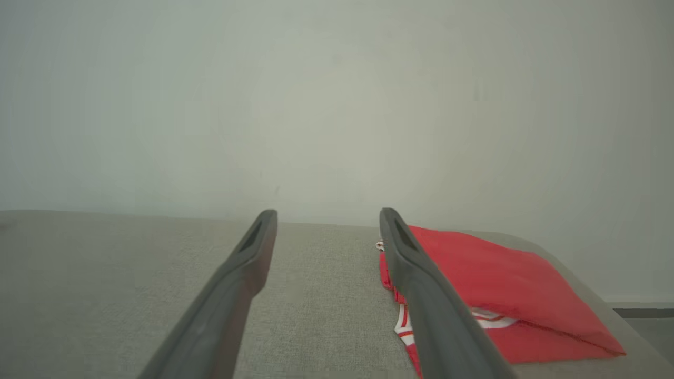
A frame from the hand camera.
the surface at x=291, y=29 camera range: 17 in
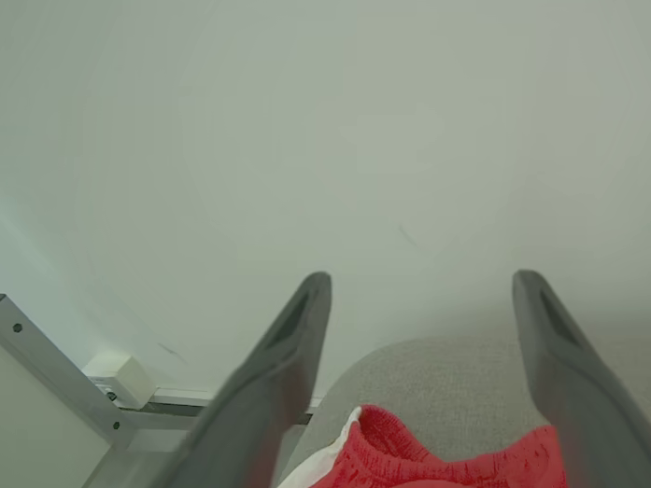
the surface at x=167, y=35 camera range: 17 in
